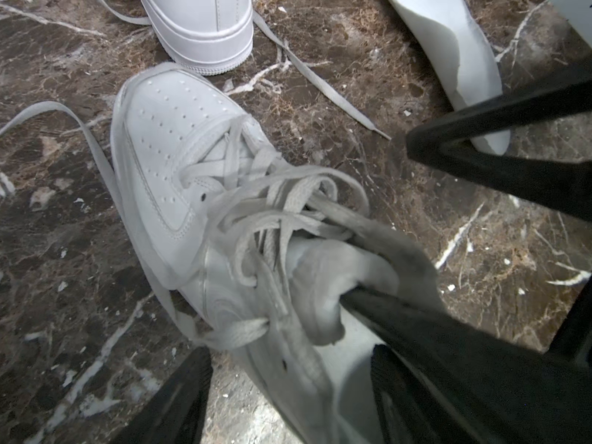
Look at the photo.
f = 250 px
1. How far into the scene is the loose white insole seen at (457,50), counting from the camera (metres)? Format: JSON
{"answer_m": 0.239}
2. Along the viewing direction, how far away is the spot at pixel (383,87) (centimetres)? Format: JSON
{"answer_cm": 25.1}
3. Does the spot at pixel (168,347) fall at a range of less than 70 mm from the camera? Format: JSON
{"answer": false}
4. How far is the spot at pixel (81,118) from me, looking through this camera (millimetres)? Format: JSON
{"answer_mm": 179}
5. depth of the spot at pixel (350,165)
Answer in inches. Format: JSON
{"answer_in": 8.8}
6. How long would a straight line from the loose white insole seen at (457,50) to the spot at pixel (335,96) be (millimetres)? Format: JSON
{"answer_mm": 125}
